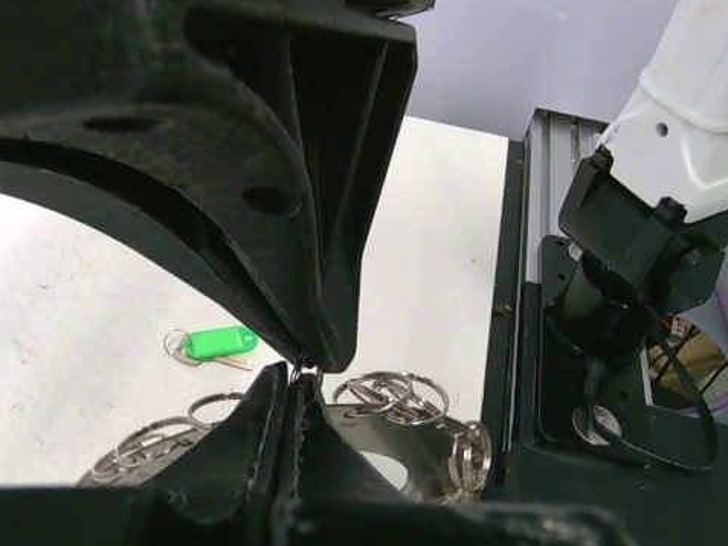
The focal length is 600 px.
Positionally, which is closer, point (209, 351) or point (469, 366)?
point (209, 351)

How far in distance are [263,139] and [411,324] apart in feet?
1.209

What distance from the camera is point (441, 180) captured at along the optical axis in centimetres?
56.0

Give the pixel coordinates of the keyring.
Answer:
[473,458]

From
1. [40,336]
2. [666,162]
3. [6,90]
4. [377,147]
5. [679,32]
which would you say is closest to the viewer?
[6,90]

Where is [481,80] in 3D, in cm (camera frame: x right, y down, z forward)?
(12.0, -19.9, 64.9)

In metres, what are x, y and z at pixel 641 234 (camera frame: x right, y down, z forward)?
(0.144, -0.020, 0.328)

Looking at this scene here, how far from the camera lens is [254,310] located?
12.4 centimetres

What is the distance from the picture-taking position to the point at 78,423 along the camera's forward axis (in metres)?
0.338

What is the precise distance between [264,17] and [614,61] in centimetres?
62.8

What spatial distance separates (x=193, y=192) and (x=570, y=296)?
368 millimetres

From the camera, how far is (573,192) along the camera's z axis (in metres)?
0.360

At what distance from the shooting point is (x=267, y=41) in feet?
0.247

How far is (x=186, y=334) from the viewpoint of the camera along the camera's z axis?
388 mm

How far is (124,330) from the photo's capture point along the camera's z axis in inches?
15.41

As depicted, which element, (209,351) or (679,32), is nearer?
(679,32)

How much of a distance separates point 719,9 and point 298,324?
24.2cm

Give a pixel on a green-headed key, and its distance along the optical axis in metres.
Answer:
[220,343], 0.389 metres

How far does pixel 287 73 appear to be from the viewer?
0.261 feet
